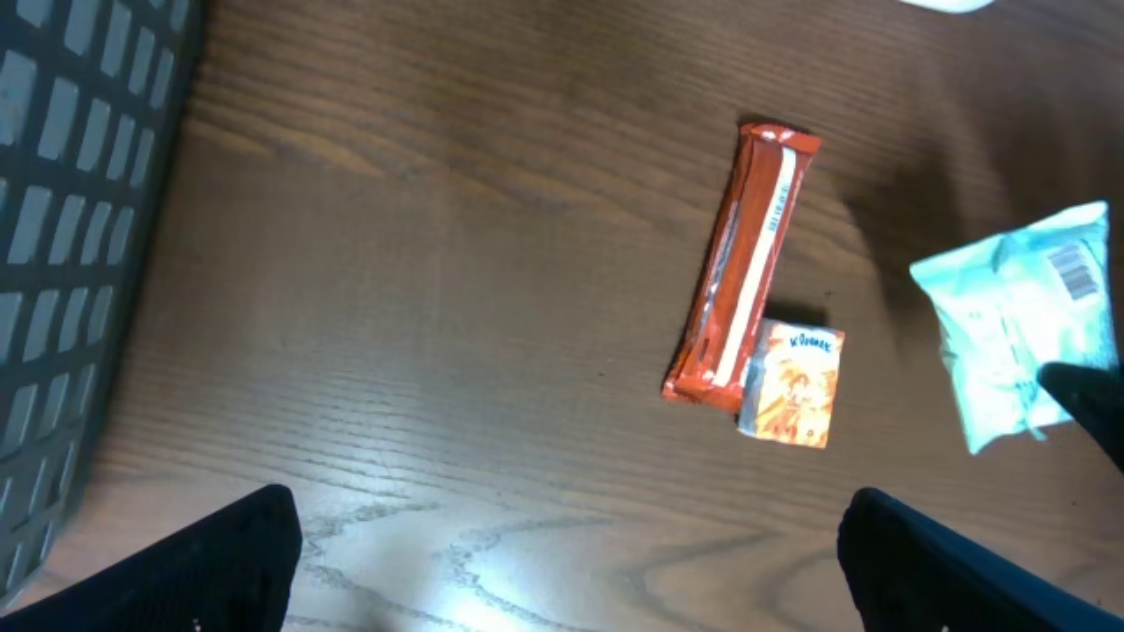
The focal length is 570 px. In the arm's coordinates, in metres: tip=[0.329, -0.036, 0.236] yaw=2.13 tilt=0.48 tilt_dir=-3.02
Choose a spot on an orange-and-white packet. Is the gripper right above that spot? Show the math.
Orange-and-white packet: at (705, 380)
Where the gripper would land: (472, 364)
Gap right in the image ≈ 0.141 m
Gap up in the image ≈ -0.009 m
Image right, in the arm's axes = (cos(yaw), sin(yaw)) = (cos(2.13), sin(2.13)) = (-0.531, 0.848)
Image up, in the arm's axes = (-sin(yaw), cos(yaw)) = (-0.848, -0.531)
Move = gap right × image right + gap up × image up = 0.141 × (-0.531, 0.848) + (-0.009) × (-0.848, -0.531) = (-0.067, 0.124) m
Goal = tip + move = (0.329, -0.036) + (-0.067, 0.124) = (0.262, 0.088) m
Length of the move = √((-0.067)² + 0.124²) = 0.141 m
Lined up (within 0.02 m)? 0.141 ≥ 0.02, so no
